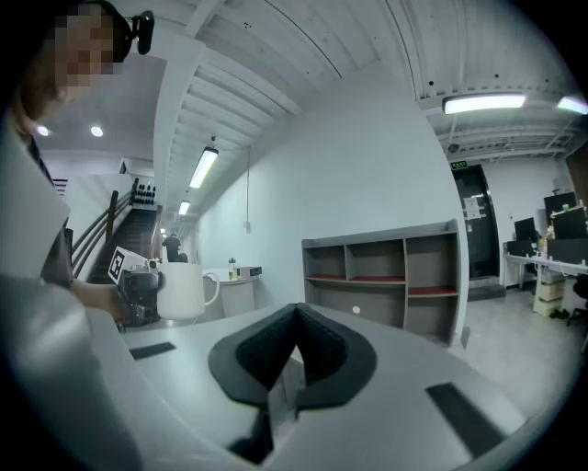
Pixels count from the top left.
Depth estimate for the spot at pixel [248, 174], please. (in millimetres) 1843 mm
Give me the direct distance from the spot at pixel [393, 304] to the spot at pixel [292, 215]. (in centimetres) 102.2 cm
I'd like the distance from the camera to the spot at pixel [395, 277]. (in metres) 0.657 m
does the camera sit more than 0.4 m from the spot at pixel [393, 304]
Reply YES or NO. YES
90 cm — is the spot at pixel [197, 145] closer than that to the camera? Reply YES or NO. NO
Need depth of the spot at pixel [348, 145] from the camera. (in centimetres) 89.9 cm
